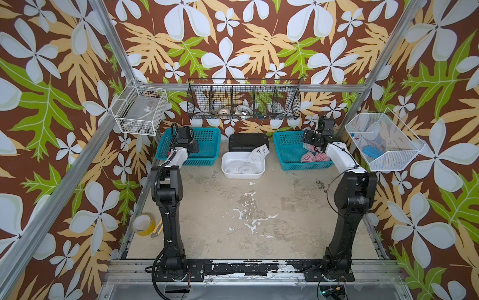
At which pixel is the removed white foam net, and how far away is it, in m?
(236, 167), 1.010 m
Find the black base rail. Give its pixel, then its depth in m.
(217, 269), 0.766 m
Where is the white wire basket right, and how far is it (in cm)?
(385, 142), 83.6 cm
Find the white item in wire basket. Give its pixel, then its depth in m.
(241, 109), 1.010 m
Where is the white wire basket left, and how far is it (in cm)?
(137, 109), 87.1 cm
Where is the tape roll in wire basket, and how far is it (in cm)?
(223, 111), 98.1 cm
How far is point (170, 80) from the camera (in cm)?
93.7
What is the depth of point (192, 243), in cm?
83.0
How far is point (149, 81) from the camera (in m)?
0.94
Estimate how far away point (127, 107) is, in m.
0.85
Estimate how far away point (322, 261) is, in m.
0.70
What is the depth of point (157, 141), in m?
1.23
